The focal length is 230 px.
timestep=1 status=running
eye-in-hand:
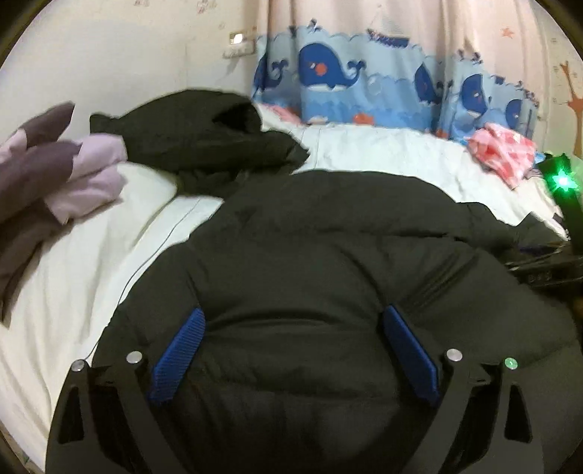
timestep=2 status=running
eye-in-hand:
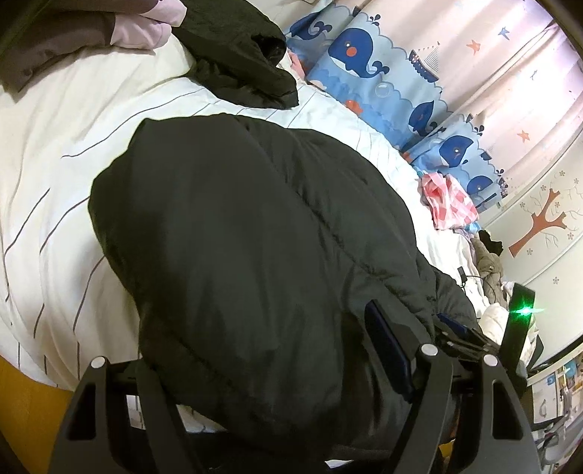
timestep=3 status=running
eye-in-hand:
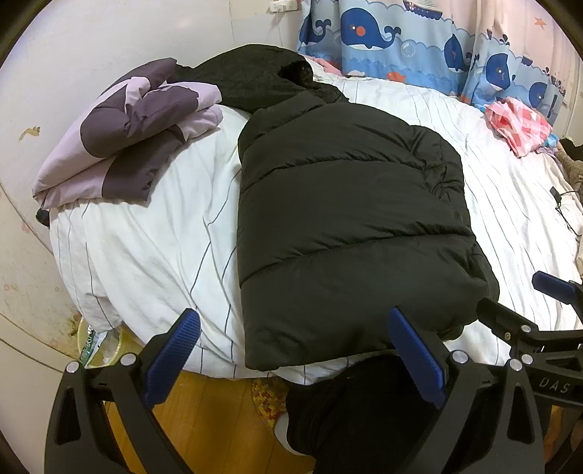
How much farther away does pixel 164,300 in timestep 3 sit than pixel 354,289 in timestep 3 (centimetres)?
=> 12.0
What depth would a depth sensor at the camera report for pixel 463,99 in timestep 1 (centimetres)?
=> 68.8
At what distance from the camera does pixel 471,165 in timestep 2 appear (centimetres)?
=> 104.0
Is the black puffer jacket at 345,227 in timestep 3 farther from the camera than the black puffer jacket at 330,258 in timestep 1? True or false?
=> True.
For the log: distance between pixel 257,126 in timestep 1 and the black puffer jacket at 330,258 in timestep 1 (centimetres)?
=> 55.6
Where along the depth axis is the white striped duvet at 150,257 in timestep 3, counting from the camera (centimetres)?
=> 26.6
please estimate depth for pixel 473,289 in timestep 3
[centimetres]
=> 13.5
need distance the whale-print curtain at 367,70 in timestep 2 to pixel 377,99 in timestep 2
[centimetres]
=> 16.0
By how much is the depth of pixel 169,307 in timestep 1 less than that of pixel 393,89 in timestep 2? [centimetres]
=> 80.8
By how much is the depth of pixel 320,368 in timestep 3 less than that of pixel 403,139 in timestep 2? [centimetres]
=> 86.5
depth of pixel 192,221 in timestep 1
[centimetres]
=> 37.7
